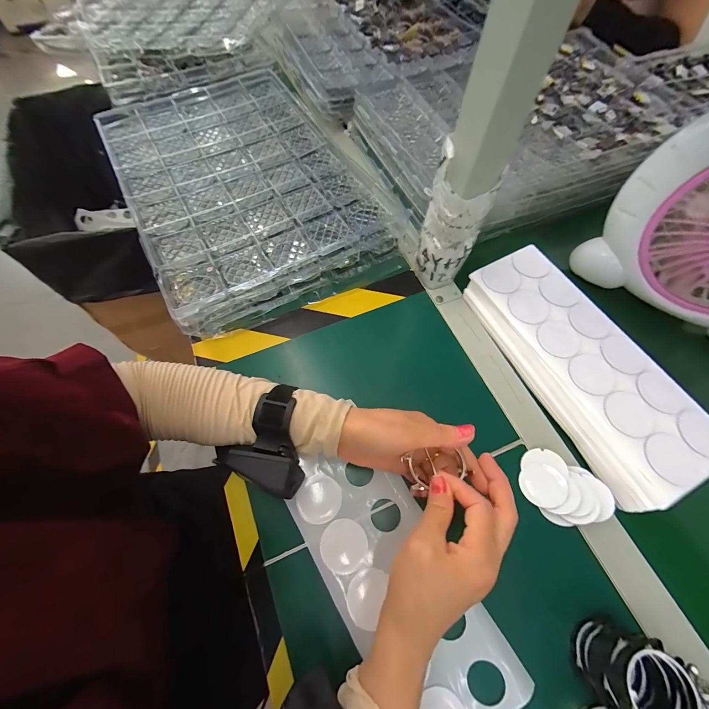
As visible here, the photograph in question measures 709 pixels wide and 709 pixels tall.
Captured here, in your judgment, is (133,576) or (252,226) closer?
(133,576)

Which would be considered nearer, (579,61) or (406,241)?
(406,241)

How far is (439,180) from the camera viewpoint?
0.305 m

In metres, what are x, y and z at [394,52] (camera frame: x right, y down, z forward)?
(0.066, -0.500, 0.512)

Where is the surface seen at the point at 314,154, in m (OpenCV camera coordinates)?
(-0.062, -0.310, 0.479)

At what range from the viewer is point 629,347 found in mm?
322

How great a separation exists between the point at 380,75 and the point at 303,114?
0.132 m

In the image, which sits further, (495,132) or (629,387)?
(629,387)

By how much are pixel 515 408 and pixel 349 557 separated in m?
0.230

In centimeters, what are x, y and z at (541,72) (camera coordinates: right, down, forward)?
(12.9, -19.5, 21.4)

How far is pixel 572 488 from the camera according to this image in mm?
295

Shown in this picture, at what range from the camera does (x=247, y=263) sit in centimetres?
37.9

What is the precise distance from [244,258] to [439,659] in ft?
1.446

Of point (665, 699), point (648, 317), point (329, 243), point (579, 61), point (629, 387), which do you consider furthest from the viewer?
point (579, 61)

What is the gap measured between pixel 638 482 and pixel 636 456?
22mm

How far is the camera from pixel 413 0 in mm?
616

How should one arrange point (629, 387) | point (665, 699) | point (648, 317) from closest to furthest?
point (665, 699)
point (629, 387)
point (648, 317)

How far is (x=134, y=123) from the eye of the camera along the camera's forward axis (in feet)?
1.606

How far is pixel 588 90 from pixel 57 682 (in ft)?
2.833

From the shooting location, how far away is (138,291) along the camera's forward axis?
0.718 meters

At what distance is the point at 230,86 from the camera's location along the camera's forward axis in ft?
1.753

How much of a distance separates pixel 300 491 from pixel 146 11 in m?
0.943

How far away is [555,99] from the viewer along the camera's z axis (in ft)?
1.573
